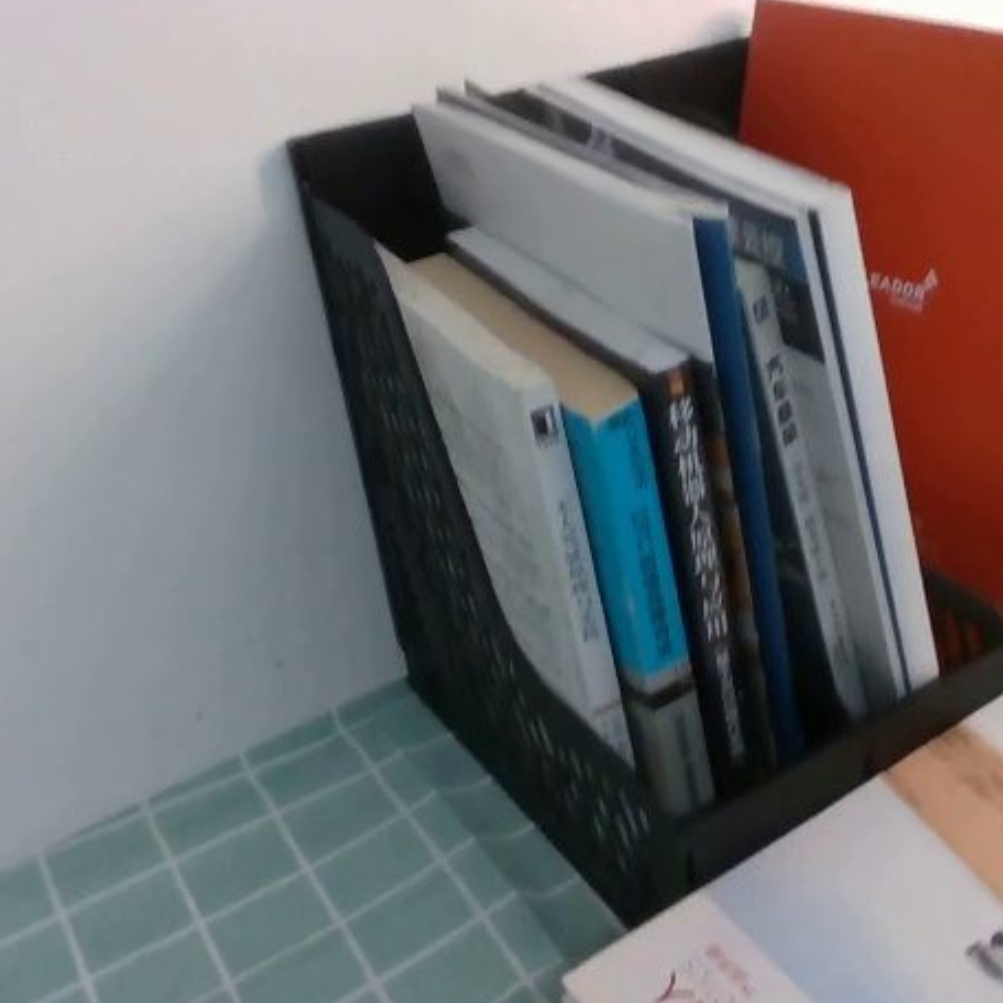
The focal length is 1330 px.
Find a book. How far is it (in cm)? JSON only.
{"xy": [493, 401], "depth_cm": 42.9}
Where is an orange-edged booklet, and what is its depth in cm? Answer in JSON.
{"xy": [1001, 159], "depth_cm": 54.6}
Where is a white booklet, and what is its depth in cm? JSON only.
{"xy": [854, 920], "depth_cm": 44.2}
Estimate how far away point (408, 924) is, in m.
0.545
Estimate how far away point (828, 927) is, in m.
0.441
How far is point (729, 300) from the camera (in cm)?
40.1
